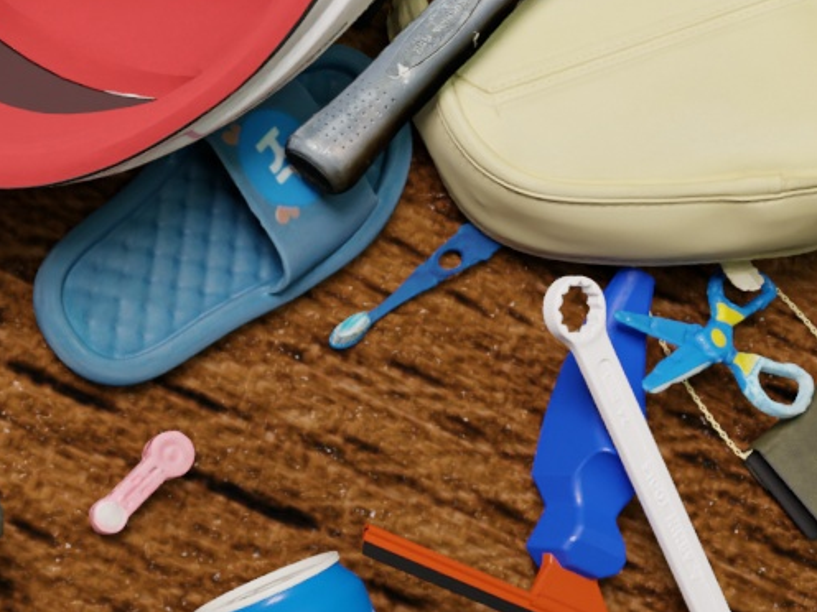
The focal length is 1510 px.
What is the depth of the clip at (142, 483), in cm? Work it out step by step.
Endpoints: (90, 525), (189, 438)
Physical size ≈ 5.9 cm
Apparent size = √((189 - 90)² + (525 - 438)²) = 132 px
Depth = focal length · physical size / apparent size = 1510 · 5.9 / 132 = 67.5 cm
